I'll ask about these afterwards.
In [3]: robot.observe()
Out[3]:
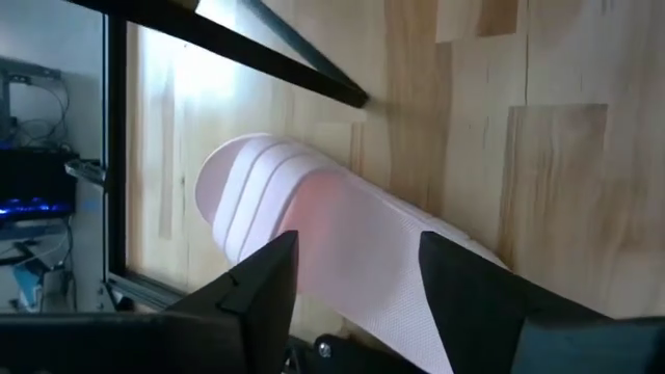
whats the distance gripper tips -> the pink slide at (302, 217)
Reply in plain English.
approx 0.096 meters
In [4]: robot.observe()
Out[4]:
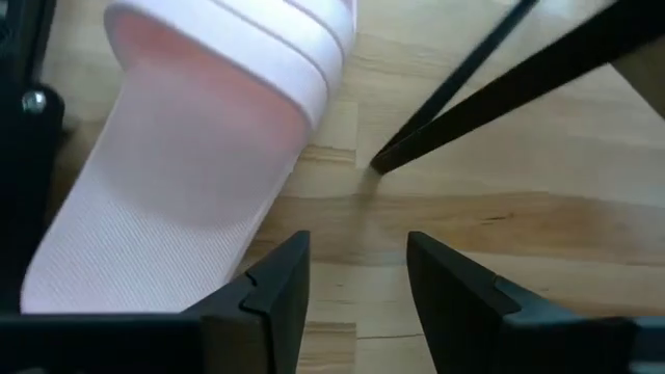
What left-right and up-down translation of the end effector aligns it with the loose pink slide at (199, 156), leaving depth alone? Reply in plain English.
Jog 0.074 meters to the left and 0.017 meters up.
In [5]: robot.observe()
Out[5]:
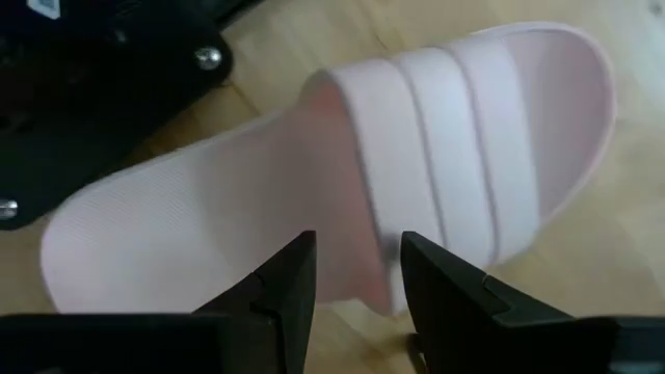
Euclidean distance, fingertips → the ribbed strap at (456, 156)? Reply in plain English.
About 0.044 meters.
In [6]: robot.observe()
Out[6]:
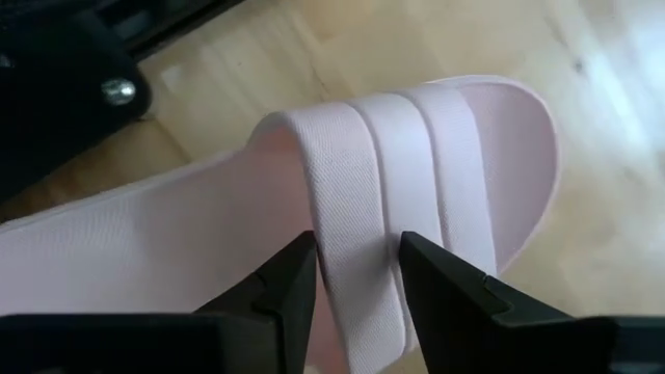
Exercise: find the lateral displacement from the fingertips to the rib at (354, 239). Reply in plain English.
It comes to 0.004 meters to the left.
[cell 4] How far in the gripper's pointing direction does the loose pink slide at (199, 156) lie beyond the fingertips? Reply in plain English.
Approximately 0.055 meters.
